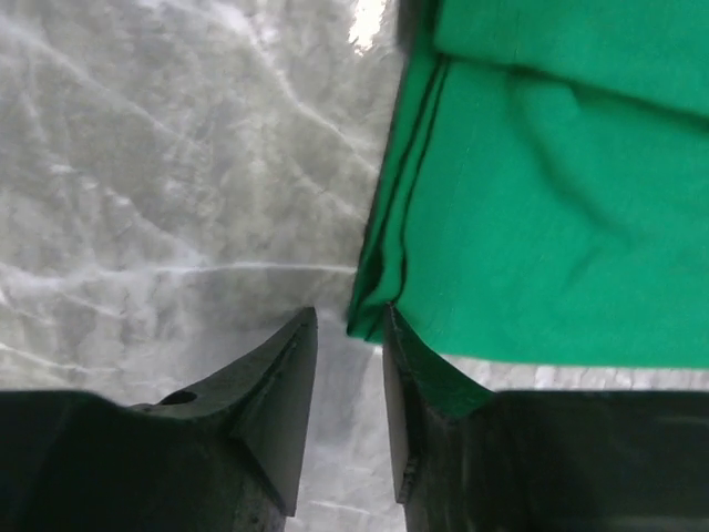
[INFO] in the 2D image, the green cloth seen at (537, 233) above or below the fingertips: above
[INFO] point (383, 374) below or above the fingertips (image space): below
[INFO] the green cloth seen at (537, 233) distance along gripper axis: 1.0 inches
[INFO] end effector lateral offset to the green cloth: 2.6 inches right
